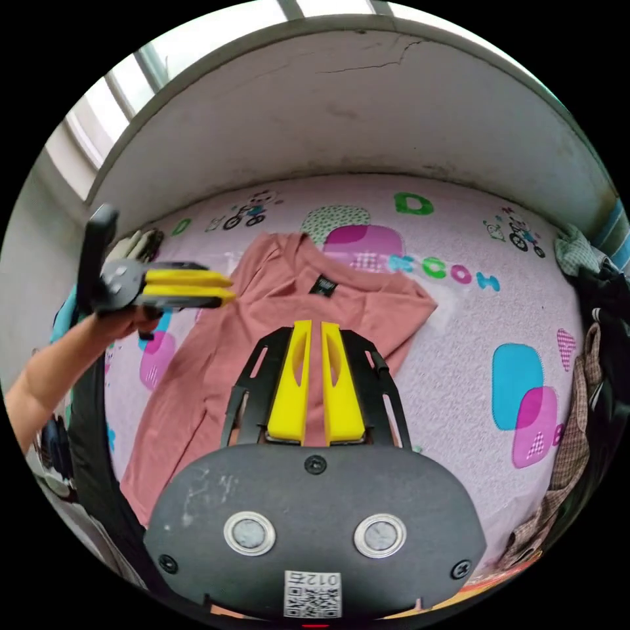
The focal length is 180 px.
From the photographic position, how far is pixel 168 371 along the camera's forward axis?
0.277 m

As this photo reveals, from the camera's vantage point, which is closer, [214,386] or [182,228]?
[214,386]

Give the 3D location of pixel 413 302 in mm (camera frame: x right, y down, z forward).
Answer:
(135, -25, 226)

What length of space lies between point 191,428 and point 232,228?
1.531ft

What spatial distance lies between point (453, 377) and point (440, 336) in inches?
2.35

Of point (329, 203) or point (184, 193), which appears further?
point (184, 193)

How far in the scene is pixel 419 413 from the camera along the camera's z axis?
0.192m

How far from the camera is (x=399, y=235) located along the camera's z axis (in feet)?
1.000

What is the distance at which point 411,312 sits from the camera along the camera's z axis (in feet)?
0.730

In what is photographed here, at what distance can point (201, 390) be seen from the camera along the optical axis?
0.256 metres

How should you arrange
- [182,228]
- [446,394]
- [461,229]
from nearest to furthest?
1. [446,394]
2. [461,229]
3. [182,228]

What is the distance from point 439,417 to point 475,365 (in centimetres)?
9.2

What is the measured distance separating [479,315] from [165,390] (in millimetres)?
566

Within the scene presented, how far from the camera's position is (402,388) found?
0.688 ft

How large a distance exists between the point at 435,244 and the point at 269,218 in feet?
1.231

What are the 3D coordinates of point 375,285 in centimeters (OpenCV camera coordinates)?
(9.2, -5.2, 26.5)

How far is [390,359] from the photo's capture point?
0.702 ft

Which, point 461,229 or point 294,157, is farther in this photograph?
point 294,157

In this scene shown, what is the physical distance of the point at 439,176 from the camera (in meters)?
0.354

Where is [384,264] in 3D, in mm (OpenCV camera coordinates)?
(118, -93, 285)

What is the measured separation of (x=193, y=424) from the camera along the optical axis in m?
0.236

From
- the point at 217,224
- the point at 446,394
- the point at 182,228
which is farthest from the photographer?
the point at 182,228

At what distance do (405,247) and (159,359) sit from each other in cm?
54.7
